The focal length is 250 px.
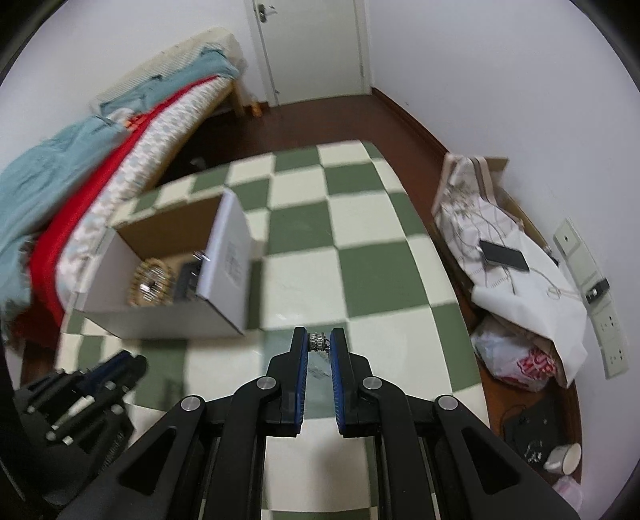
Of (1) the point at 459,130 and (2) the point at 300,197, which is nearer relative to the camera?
(2) the point at 300,197

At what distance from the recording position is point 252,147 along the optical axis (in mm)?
1378

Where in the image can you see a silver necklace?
(318, 341)

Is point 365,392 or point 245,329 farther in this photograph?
point 245,329

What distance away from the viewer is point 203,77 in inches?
47.38

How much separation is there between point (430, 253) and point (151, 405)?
323mm

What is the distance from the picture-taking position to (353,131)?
1348 mm

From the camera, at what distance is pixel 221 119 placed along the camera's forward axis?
185.9 cm

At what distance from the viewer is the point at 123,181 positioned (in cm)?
49.0

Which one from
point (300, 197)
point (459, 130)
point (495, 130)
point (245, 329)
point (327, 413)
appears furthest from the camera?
point (459, 130)

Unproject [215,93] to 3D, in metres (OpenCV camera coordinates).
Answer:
(-0.621, -1.077, 1.109)

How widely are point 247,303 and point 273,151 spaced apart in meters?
1.311

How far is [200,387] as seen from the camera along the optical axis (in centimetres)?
18.5

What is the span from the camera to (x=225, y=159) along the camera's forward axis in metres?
1.346

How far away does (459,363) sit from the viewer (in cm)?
17.0

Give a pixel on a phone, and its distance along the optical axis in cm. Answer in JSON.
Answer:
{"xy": [504, 256], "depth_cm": 48.4}

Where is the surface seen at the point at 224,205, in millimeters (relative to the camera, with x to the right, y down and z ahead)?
(-85, -60, 206)

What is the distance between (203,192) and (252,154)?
1.146 metres

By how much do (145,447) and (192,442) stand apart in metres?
0.015
